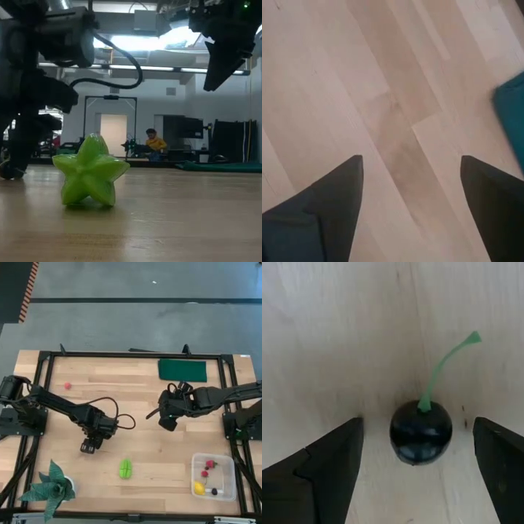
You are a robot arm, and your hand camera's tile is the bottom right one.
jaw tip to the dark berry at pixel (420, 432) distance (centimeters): 2.0
